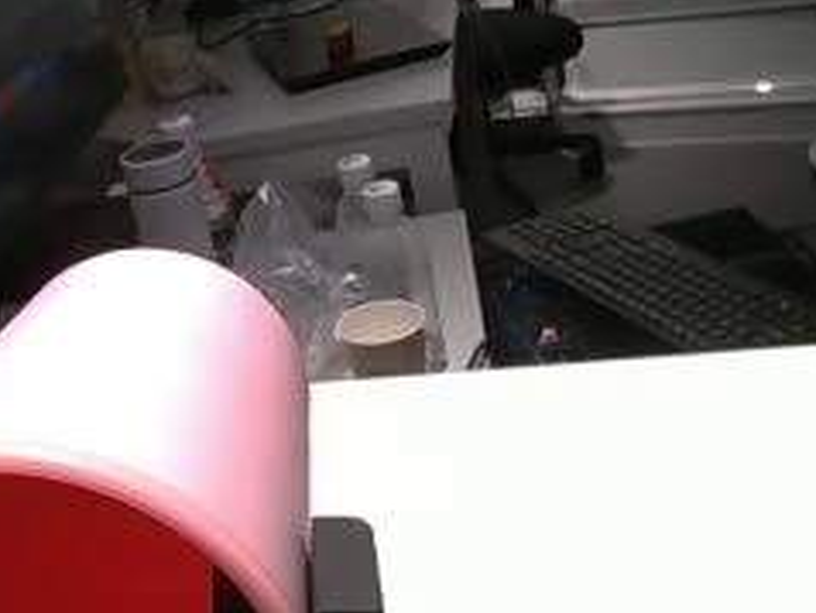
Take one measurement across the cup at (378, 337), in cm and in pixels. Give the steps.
Real size ≈ 7.3 cm
Endpoints: (337, 337), (423, 337)
Size in pixels = 423 − 337 = 86 px
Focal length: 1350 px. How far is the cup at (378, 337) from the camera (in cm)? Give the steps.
Distance from the camera = focal length × real size / size in pixels = 1350 × 7.3 / 86 = 114.6 cm
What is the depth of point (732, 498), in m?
0.65
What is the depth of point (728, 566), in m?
0.60
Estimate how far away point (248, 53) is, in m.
1.97
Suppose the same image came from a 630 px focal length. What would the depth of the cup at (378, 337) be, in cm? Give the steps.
Distance from the camera = focal length × real size / size in pixels = 630 × 7.3 / 86 = 53.5 cm
